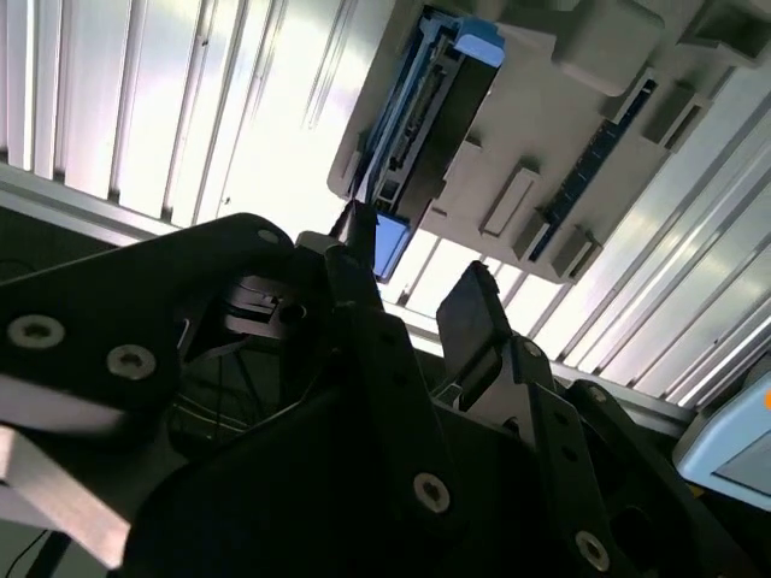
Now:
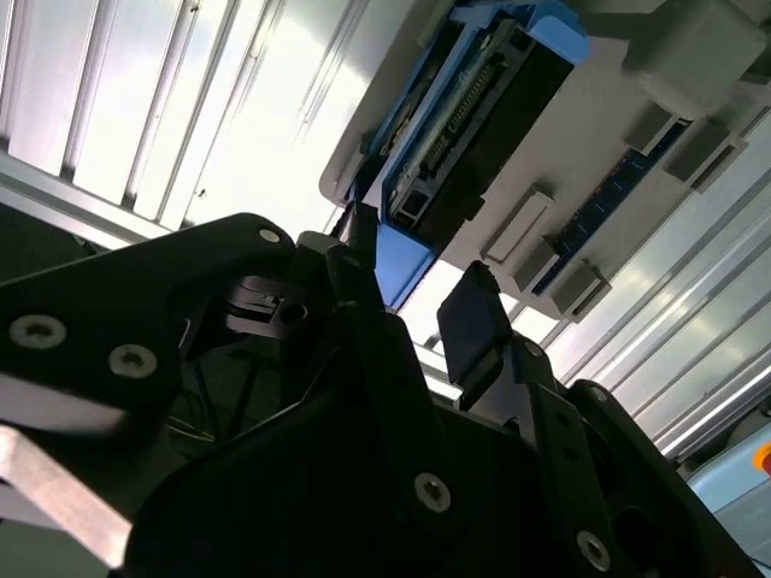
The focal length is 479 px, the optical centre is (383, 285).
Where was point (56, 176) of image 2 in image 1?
[104, 199]
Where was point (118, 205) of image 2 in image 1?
[158, 219]
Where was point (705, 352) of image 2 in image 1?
[708, 302]
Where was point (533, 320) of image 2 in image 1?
[537, 286]
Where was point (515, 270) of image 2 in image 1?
[512, 241]
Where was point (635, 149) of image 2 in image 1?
[608, 119]
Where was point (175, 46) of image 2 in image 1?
[192, 77]
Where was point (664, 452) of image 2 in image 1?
[682, 402]
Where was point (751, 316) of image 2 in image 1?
[749, 263]
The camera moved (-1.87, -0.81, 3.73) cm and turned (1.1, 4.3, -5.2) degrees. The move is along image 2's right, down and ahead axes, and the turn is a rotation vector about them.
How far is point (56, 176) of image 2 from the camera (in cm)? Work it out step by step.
In image 1: (104, 199)
Lens distortion: small
With the camera's turn undone = (104, 199) rotated by (-1.1, -4.3, 5.2) degrees = (64, 177)
Disparity in x = 64 - 56 = 8 px, too small to triangulate
Depth by eye: about 30.6 cm
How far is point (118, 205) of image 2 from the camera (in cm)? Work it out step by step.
In image 1: (158, 219)
Lens distortion: small
With the camera's turn undone = (158, 219) rotated by (-1.1, -4.3, 5.2) degrees = (120, 203)
Disparity in x = 120 - 118 = 2 px, too small to triangulate
Depth by eye: about 31.8 cm
